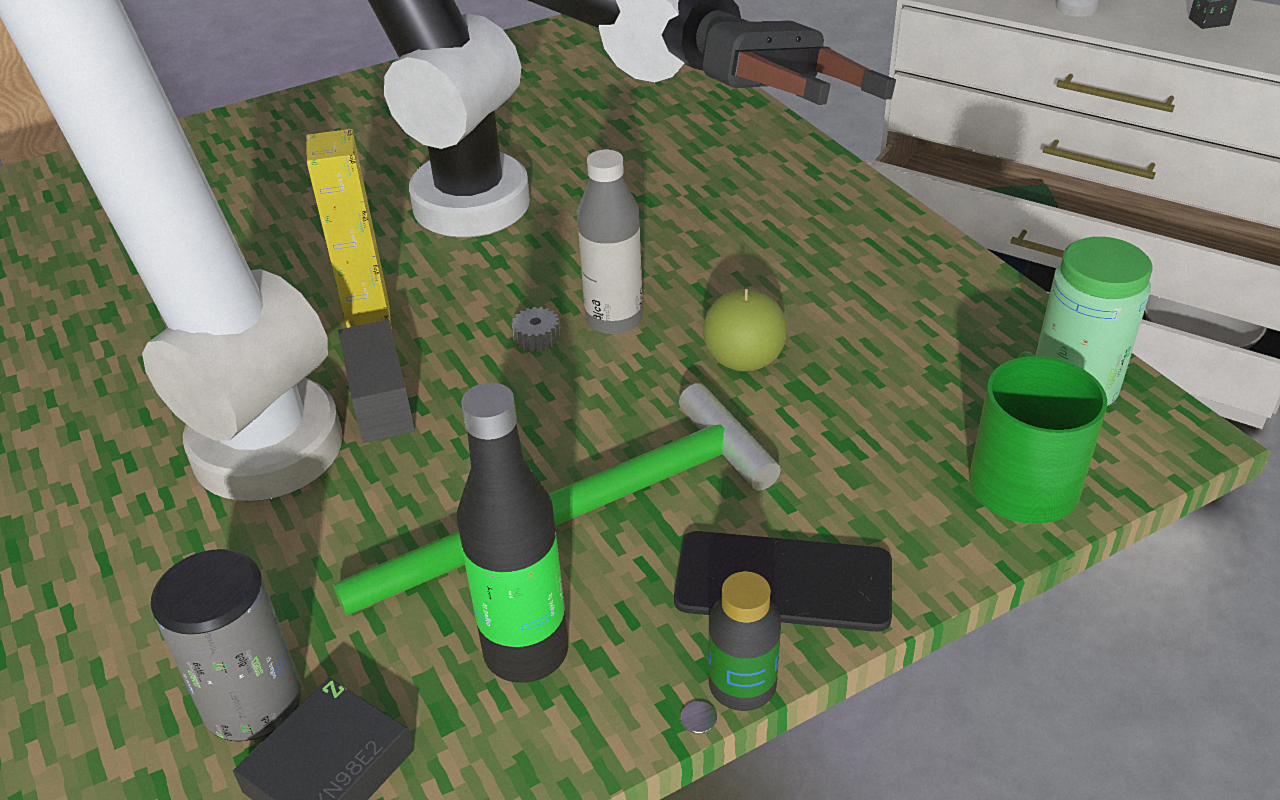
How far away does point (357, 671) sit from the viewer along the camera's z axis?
0.850 metres

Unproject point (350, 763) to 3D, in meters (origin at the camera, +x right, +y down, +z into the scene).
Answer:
(-0.179, 0.225, 0.765)

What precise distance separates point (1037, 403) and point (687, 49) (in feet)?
1.466

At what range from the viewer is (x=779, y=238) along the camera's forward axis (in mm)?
1221

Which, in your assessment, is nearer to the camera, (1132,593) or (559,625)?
(559,625)

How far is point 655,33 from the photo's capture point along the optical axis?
3.723ft

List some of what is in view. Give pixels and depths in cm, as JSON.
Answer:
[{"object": "coin", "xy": [698, 717], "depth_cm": 81.1}, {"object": "can", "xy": [227, 643], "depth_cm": 74.4}]

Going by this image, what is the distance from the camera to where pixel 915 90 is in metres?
1.947

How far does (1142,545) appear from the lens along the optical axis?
1.772 metres

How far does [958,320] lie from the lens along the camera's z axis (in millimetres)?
1116

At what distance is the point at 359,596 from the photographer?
2.866ft

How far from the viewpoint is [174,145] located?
84.3 cm

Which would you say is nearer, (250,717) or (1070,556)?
(250,717)

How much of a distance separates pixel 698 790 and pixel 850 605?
0.722m

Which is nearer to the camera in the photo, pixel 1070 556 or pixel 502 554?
pixel 502 554

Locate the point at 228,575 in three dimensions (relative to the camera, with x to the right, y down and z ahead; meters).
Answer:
(-0.253, 0.108, 0.758)

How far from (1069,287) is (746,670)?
40.9 cm

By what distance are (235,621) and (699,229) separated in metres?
0.657
